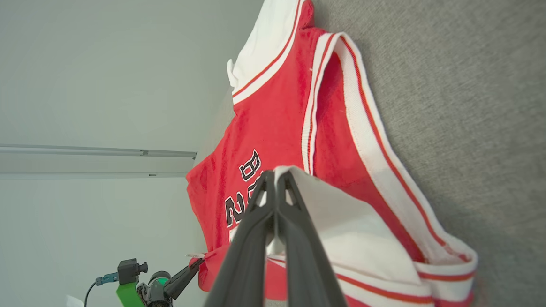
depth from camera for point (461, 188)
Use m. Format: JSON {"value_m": 0.103}
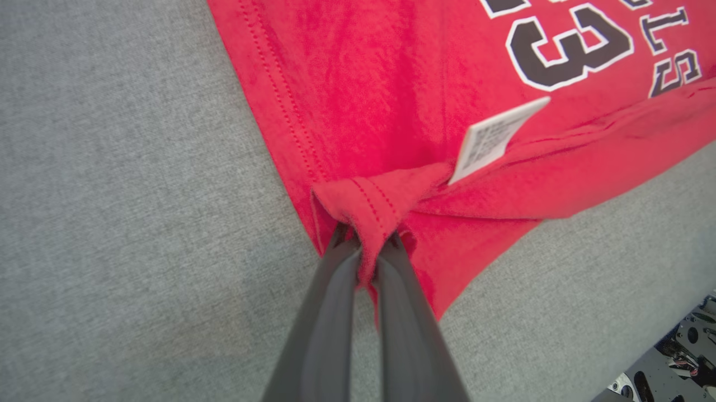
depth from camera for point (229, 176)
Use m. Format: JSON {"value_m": 0.112}
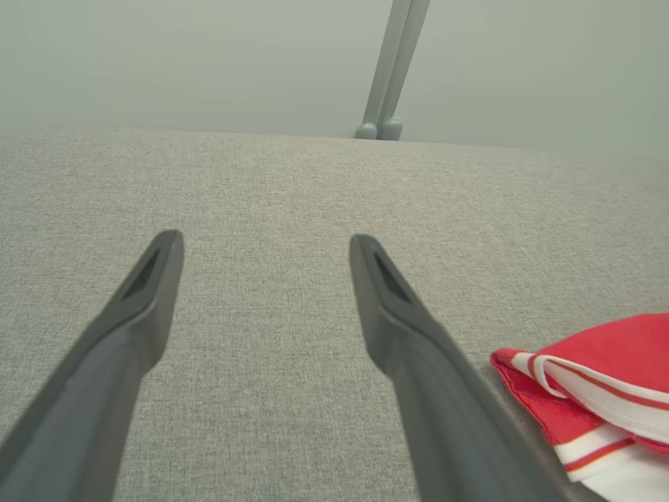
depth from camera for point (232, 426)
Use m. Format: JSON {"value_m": 0.192}
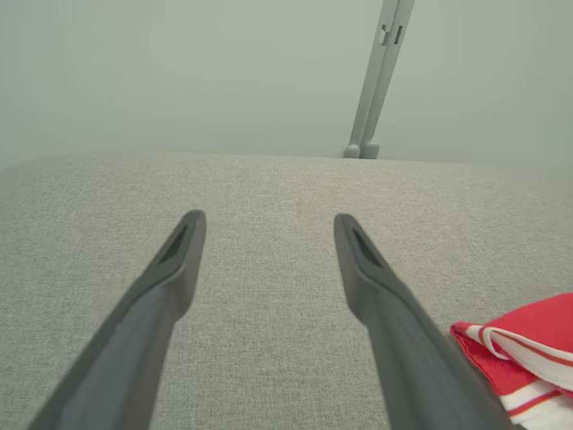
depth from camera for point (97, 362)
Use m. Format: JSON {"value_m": 0.059}
